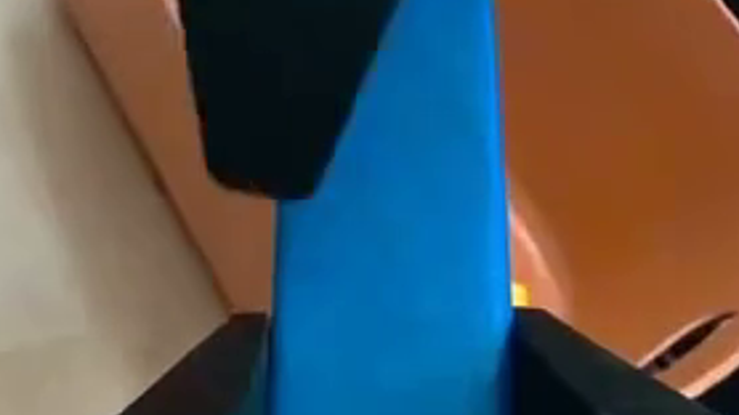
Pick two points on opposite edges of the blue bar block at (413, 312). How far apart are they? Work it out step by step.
Actual span ≈ 2.7 cm
Endpoints: (272, 312), (511, 312)
Span in the image = 511 - 272 = 239 px
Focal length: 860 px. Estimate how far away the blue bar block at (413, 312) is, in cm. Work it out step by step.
Distance from the camera = focal length * actual span / span in the image = 860 * 2.7 / 239 = 9.7 cm
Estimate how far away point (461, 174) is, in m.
0.10
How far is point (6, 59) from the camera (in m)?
0.30
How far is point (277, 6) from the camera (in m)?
0.08
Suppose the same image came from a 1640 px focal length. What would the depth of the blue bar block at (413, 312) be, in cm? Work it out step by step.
Distance from the camera = focal length * actual span / span in the image = 1640 * 2.7 / 239 = 18.5 cm
